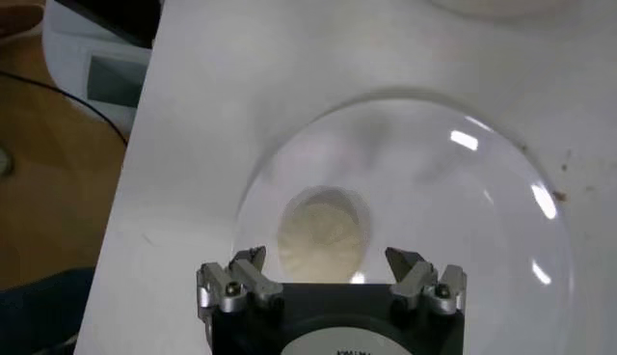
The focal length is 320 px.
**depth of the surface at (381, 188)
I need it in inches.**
Somewhere near 12.4 inches.

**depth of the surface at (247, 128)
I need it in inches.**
Somewhere near 12.9 inches.

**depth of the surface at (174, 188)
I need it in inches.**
Somewhere near 12.8 inches.

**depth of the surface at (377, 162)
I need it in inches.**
Somewhere near 12.3 inches.

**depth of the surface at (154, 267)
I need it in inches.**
Somewhere near 12.6 inches.

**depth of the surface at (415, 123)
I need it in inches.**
Somewhere near 12.0 inches.

